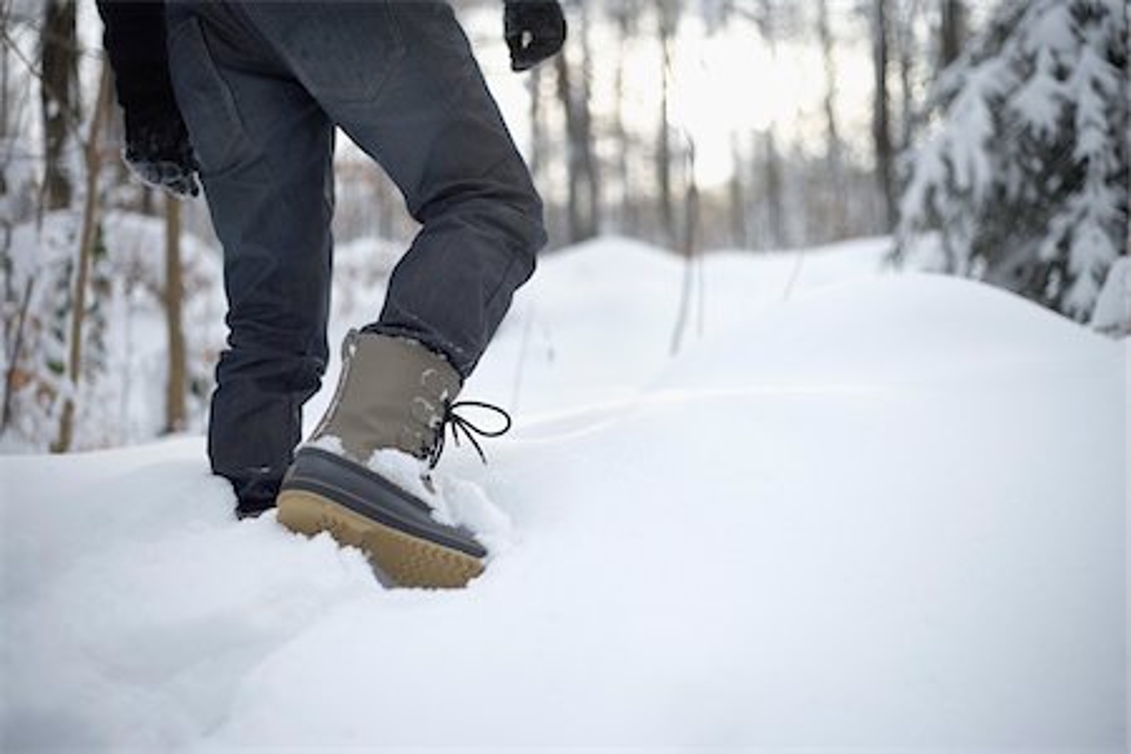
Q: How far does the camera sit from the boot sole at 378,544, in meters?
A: 1.28
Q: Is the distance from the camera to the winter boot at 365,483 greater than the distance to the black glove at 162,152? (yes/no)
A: No.
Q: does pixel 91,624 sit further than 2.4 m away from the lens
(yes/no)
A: No.
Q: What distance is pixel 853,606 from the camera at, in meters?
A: 1.20
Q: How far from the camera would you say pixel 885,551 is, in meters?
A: 1.27
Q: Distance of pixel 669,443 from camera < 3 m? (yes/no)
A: Yes.
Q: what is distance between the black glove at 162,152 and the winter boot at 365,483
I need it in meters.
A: 0.72
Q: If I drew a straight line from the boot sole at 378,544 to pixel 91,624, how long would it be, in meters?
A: 0.32
